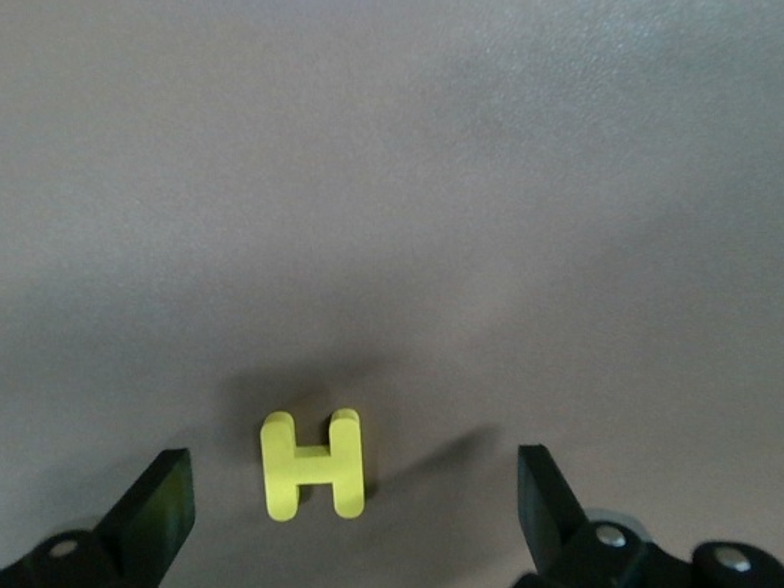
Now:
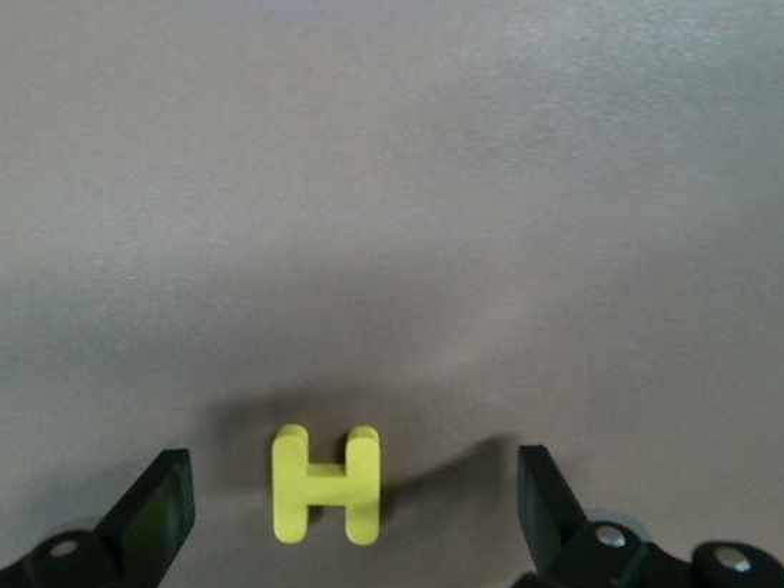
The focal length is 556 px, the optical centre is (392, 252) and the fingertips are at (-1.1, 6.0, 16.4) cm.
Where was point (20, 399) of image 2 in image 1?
[22, 404]
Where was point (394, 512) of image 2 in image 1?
[378, 487]
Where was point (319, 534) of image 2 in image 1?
[309, 510]
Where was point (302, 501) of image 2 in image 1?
[292, 481]
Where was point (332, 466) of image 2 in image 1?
[318, 448]
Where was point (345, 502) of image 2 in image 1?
[332, 480]
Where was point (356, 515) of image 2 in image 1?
[343, 491]
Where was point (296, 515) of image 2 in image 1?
[287, 495]
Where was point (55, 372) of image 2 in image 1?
[53, 377]
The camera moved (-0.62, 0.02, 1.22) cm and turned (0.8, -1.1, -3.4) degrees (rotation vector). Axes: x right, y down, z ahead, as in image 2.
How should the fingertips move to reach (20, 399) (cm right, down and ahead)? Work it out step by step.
In image 1: (22, 404)
Lens distortion: small
Without the rotation = (22, 404) rotated by (-0.8, 1.1, 3.4) degrees = (27, 389)
Parallax in y = 389 - 399 = -10 px
Pixels from centre = 389 - 252 = 137 px
Depth = (focal length * move down - pixels from centre * move ahead) / parallax = (556 * 0.02 - 137 * 1.22) / (-10) = (11.12 - 167.14) / (-10) = -156.02 / (-10) = 15.6 cm
Right of the camera ≈ -10.6 cm
Down from the camera ≈ 4.2 cm
Offset = (right, down, depth) - fingertips = (-10.6, 4.2, 15.6) - (-1.1, 6.0, 16.4) = (-9.5, -1.8, -0.8) cm
Is that point where the fingertips would close? no
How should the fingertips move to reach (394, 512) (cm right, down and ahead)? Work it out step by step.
In image 1: (378, 487)
Lens distortion: small
Without the rotation = (378, 487) rotated by (-0.8, 1.1, 3.4) degrees = (374, 495)
Parallax in x = 374 - 394 = -20 px
Pixels from centre = 374 - 392 = -18 px
Depth = (focal length * move right - pixels from centre * move ahead) / parallax = (556 * (-0.62) - (-18) * 1.22) / (-20) = (-344.72 - (-21.96)) / (-20) = -322.76 / (-20) = 16.1 cm
Right of the camera = (x - centre x) * depth / focal length = (394 - 392) * 16.1 / 556 = 0.1 cm
Down from the camera = (y - centre y) * depth / focal length = (512 - 252) * 16.1 / 556 = 7.5 cm
Offset = (right, down, depth) - fingertips = (0.1, 7.5, 16.1) - (-1.1, 6.0, 16.4) = (1.2, 1.5, -0.3) cm
Is that point where the fingertips would close? maybe
